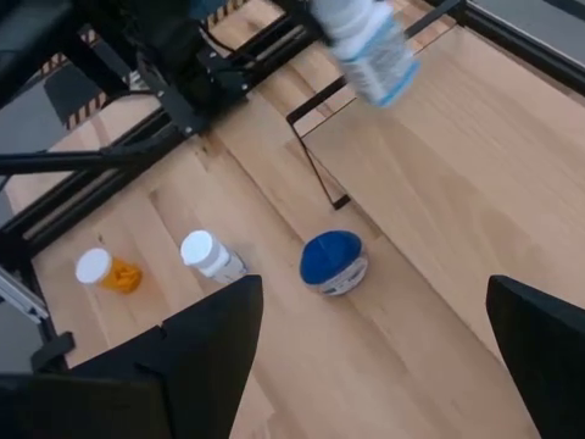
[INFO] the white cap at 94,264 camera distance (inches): 18.9
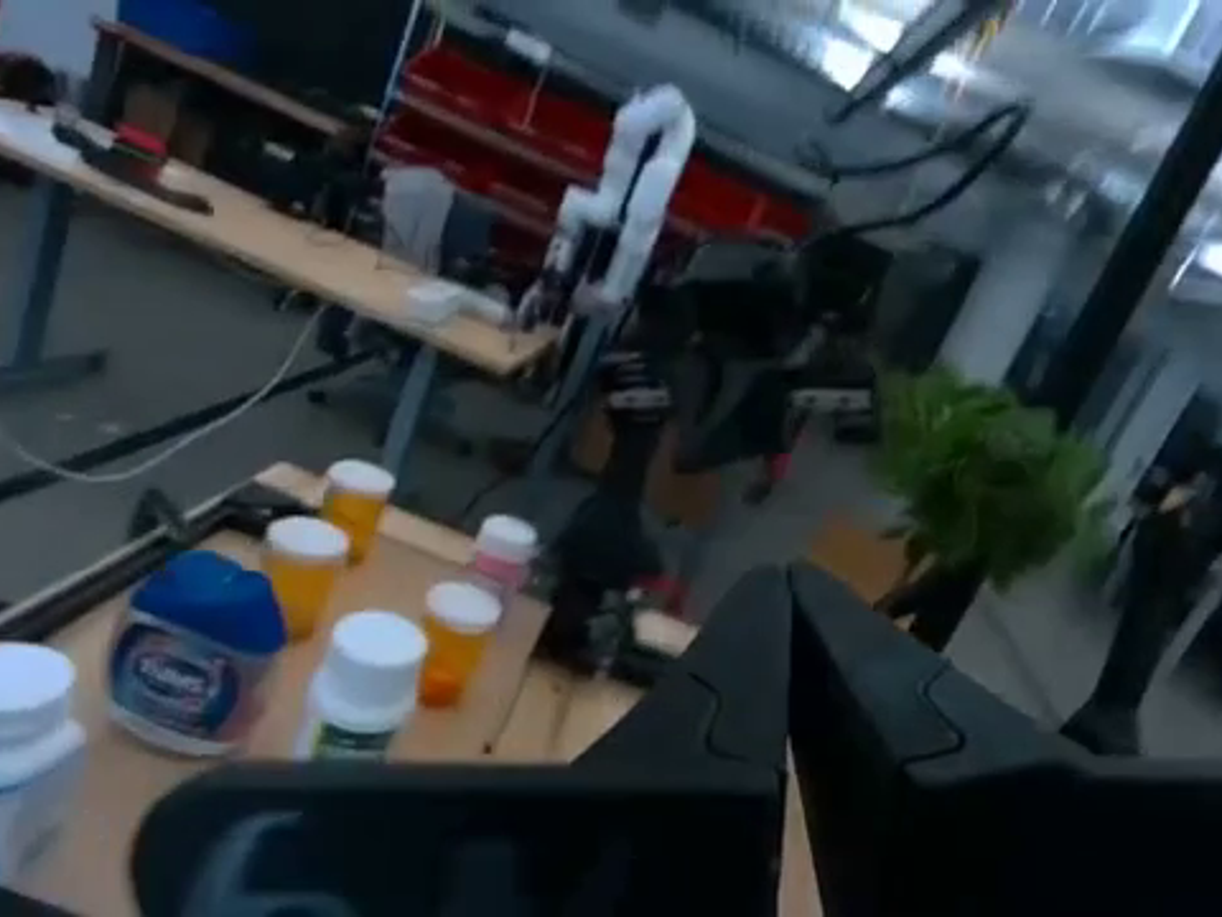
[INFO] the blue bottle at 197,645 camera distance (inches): 14.6
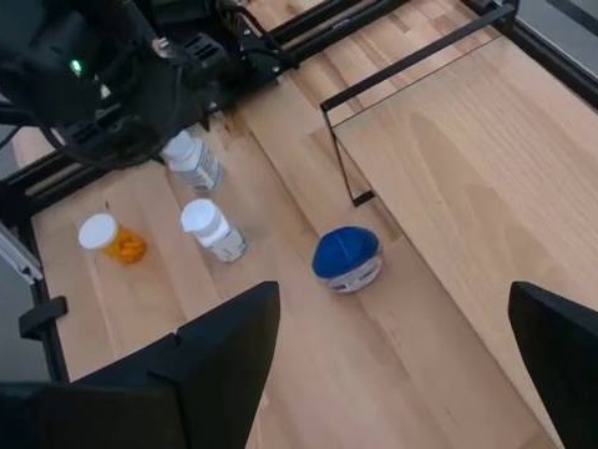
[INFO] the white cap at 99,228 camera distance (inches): 18.6
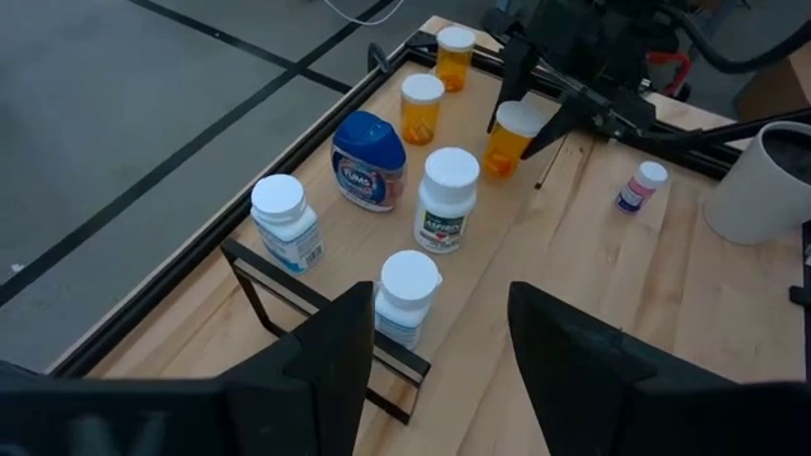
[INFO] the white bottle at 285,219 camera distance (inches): 12.2
